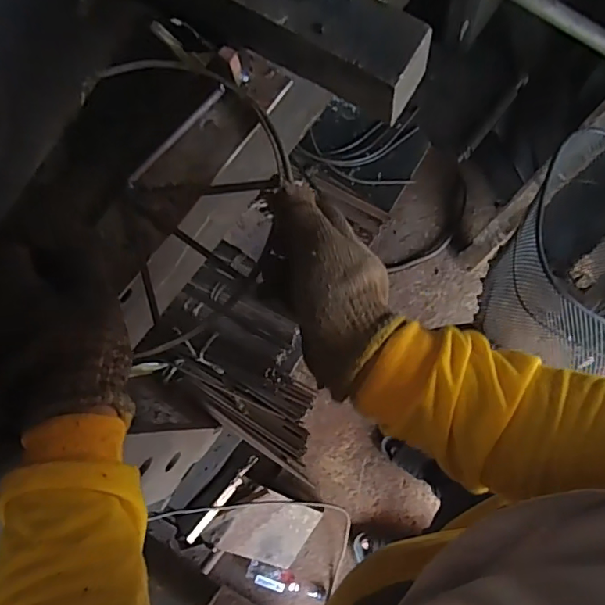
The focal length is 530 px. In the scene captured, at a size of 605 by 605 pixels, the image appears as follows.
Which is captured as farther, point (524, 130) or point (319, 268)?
point (524, 130)

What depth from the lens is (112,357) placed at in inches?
13.84

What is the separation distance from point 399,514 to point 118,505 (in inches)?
41.29

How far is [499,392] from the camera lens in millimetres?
300

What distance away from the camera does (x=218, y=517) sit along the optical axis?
1025mm

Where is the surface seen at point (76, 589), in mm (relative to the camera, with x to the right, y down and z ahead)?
(-120, 155, 274)

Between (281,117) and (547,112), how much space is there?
2.811ft

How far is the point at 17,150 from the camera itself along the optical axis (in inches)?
23.47

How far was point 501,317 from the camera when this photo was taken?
2.571 ft

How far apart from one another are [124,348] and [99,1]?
419 mm

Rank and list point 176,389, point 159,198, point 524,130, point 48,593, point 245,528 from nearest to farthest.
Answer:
1. point 48,593
2. point 159,198
3. point 176,389
4. point 245,528
5. point 524,130

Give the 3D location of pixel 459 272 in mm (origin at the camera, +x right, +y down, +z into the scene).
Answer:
(399, -68, 1326)

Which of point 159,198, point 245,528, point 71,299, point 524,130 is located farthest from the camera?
point 524,130

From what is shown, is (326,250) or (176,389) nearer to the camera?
(326,250)

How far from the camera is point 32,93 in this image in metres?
0.59

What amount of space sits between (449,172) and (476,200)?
0.10 meters

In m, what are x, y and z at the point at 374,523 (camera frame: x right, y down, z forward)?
(0.181, 0.547, 1.230)

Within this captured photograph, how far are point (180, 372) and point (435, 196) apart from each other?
76.9 cm

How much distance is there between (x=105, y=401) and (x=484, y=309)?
622 millimetres

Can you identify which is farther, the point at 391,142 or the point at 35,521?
the point at 391,142

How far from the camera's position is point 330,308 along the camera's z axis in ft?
1.04

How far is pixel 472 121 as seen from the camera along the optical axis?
1.00 metres

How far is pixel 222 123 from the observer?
0.42 meters
